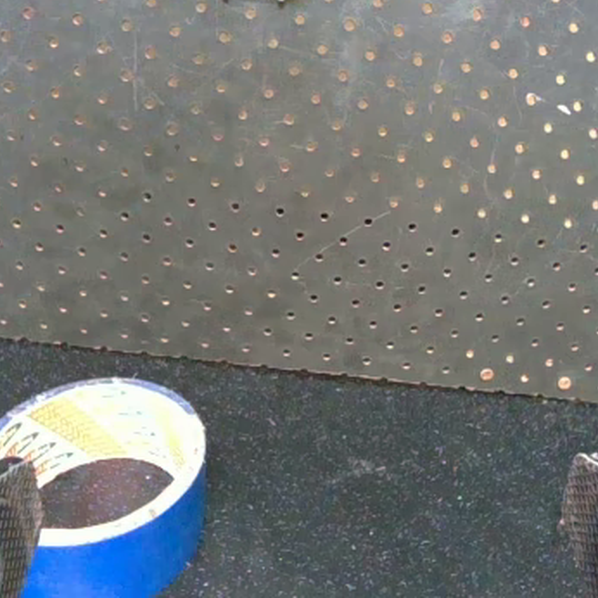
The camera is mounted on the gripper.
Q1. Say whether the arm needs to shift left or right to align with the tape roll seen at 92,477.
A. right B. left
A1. B

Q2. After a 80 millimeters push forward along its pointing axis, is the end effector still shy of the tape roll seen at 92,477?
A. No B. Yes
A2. B

